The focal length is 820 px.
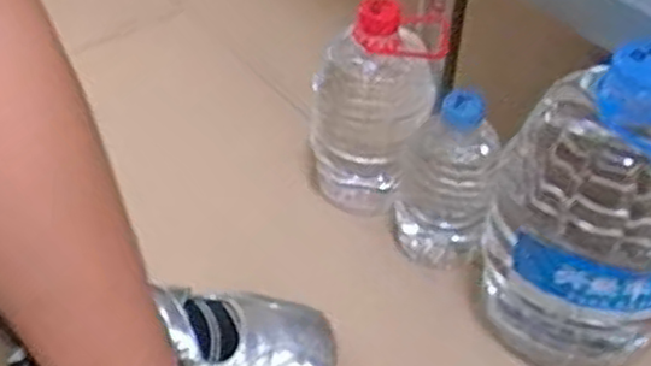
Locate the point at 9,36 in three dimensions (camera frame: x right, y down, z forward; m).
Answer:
(-0.106, -0.049, 0.263)

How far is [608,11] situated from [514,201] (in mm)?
160

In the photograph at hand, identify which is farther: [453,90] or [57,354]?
[453,90]

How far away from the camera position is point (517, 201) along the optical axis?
664mm

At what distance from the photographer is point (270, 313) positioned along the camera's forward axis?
0.62 m

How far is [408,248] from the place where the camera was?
723 mm

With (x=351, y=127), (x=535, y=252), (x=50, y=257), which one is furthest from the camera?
(x=351, y=127)

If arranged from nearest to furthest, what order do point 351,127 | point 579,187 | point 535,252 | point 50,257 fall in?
1. point 50,257
2. point 535,252
3. point 579,187
4. point 351,127

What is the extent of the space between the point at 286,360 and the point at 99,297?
29.9 cm

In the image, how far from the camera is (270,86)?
885 millimetres

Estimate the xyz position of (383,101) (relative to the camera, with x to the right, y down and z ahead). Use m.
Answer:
(0.048, -0.068, 0.688)

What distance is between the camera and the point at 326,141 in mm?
736

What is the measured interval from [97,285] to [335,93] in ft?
1.36

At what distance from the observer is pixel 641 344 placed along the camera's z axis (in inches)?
26.02

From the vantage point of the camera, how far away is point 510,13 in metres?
0.66

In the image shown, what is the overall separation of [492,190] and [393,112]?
0.10m

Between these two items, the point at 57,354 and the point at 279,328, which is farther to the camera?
the point at 279,328

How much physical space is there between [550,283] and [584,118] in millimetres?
123

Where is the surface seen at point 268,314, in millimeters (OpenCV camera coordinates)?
(-43, 99, 616)

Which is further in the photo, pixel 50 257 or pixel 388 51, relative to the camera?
pixel 388 51

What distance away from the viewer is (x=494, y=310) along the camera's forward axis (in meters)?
0.67

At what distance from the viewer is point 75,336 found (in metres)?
0.32
